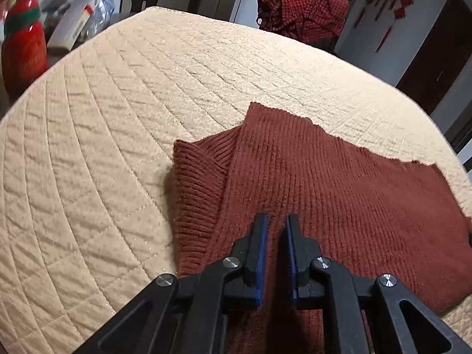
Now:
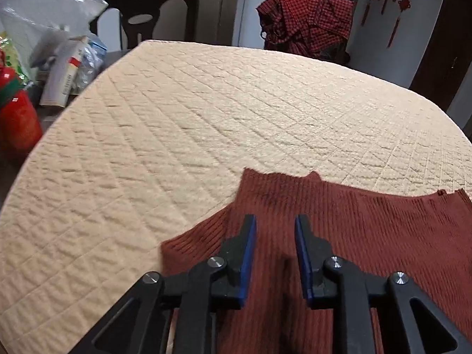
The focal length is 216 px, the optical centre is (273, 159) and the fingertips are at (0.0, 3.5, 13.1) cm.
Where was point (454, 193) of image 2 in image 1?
[428, 166]
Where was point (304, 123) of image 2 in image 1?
[297, 87]
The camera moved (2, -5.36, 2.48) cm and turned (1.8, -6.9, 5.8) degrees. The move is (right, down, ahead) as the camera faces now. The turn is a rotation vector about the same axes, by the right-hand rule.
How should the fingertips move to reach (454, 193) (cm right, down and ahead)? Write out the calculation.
Match in image 1: (428, 166)
Lens distortion: too large to triangulate
Depth ≈ 20.9 cm
Right of the camera ≈ 24.3 cm
Down from the camera ≈ 4.6 cm
From the fingertips = (right, down, depth) − fingertips = (24.3, 4.6, 20.9) − (0.0, 3.5, 13.1) = (24.3, 1.1, 7.8) cm
If I closed now, would that point be between the fingertips? no
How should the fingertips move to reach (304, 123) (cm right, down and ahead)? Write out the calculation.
Match in image 1: (297, 87)
Lens distortion: too large to triangulate
Depth ≈ 27.4 cm
Right of the camera ≈ 4.1 cm
Down from the camera ≈ -4.7 cm
From the fingertips = (right, down, depth) − fingertips = (4.1, -4.7, 27.4) − (0.0, 3.5, 13.1) = (4.1, -8.2, 14.3) cm
If I closed now, would that point be between the fingertips? no
